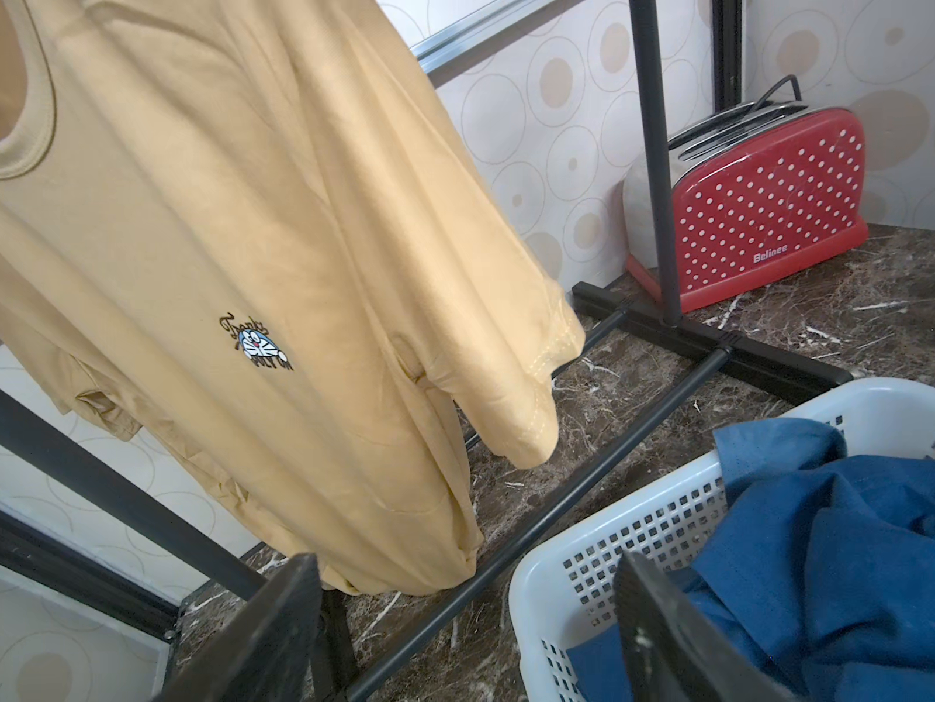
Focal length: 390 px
- the white tray seen at column 894, row 417 z distance from camera: 29.8 cm.
- the mustard yellow t-shirt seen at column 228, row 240 L-R distance from jaws: 11.8 cm to the left.
- forward fingertip travel left to the blue cloth seen at column 863, row 564: 6.4 cm.
- the mustard yellow t-shirt camera distance: 19.3 cm.
- the mustard yellow t-shirt up/down offset (gripper frame): 4.6 cm up.
